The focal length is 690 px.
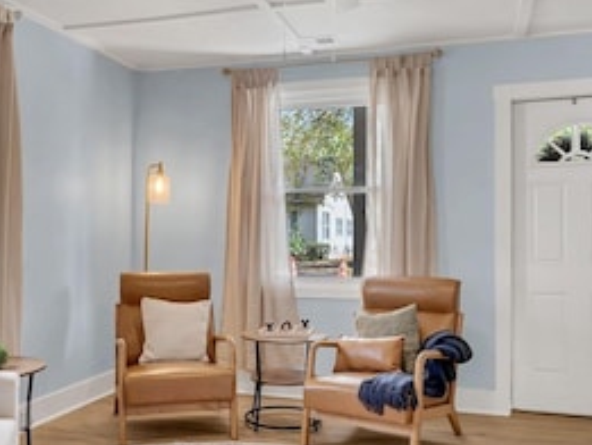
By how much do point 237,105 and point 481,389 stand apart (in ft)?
8.88

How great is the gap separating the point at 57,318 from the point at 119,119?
166cm

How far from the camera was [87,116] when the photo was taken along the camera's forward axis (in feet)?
16.1

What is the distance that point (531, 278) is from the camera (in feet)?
15.8

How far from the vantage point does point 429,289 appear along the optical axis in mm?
4322

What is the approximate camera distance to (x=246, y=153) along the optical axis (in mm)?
5190

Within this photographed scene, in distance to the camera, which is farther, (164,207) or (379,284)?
(164,207)

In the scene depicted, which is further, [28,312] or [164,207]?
[164,207]

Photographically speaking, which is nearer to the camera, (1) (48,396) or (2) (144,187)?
(1) (48,396)

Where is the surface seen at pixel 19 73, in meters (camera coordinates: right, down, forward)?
(-1.70, -0.91, 4.16)

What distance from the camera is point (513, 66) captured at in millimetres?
4800

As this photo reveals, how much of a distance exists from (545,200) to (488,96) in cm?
81

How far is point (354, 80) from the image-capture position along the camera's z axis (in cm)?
512

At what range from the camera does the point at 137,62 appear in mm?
5364

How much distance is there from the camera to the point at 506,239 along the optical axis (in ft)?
15.6

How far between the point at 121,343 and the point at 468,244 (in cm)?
245

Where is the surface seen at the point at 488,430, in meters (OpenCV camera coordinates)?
(1.20, 1.30, 4.37)

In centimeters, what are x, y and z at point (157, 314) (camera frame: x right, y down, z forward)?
(-88, 58, 433)

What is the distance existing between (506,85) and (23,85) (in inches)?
126

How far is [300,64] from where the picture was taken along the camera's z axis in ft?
17.2

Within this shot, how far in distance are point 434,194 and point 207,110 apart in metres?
1.89
